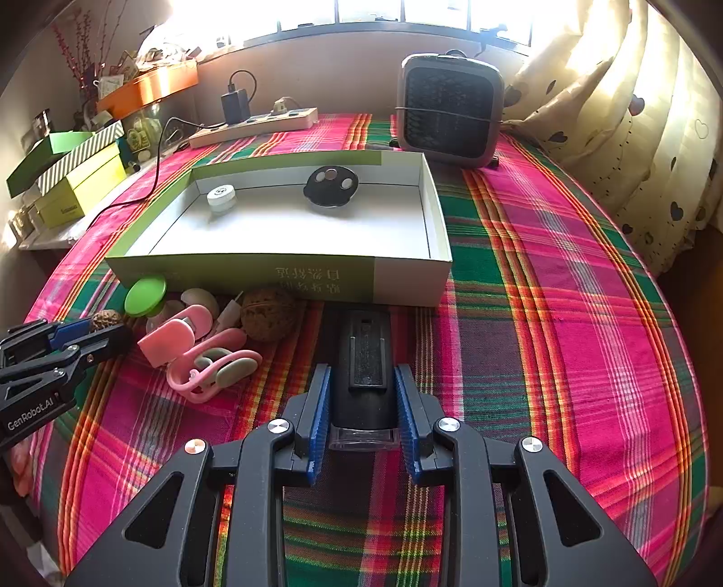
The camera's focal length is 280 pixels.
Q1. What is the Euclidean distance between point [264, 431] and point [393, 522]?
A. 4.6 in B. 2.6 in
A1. B

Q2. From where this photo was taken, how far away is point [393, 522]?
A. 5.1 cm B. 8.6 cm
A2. B

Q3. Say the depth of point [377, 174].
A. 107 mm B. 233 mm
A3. B

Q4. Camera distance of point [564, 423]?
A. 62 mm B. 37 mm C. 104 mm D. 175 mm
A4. C

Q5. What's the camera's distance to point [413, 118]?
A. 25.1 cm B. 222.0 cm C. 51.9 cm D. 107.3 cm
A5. A

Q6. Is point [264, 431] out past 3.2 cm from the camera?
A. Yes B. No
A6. A

